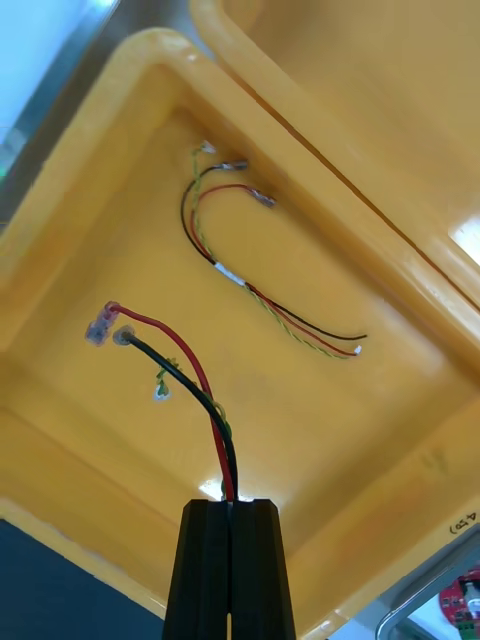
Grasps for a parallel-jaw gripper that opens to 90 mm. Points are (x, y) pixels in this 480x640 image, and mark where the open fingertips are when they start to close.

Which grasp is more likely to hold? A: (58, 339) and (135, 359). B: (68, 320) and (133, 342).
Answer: B

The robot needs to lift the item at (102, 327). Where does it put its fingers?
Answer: [[63, 312], [141, 336]]

